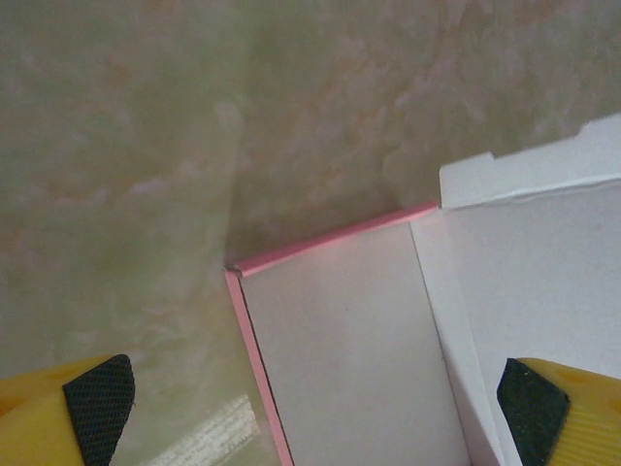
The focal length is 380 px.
- Is the paper box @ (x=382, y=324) positioned less than 12 inches from the arm's fingertips? (Y/N)
- Y
